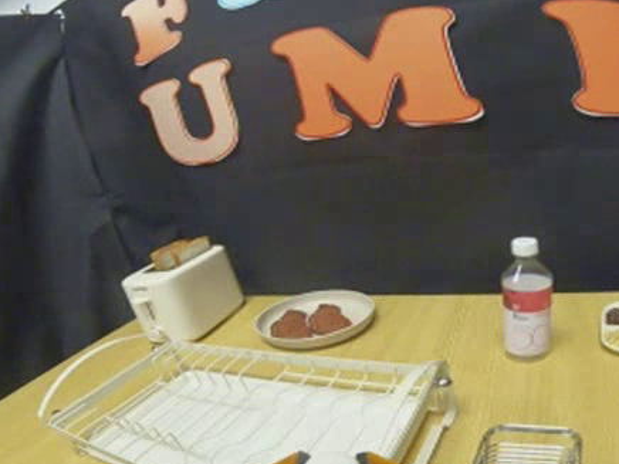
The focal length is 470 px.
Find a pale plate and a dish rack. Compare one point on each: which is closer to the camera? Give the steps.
Pale plate: pixel (354, 304), depth ≈ 78.9 cm
Dish rack: pixel (209, 410), depth ≈ 58.4 cm
Comparison: 58.4 < 78.9
Closer: dish rack
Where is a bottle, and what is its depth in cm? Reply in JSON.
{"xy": [524, 278], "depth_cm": 49.3}
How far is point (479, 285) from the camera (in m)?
0.778
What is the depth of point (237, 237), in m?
0.980
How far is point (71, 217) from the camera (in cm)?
109.3
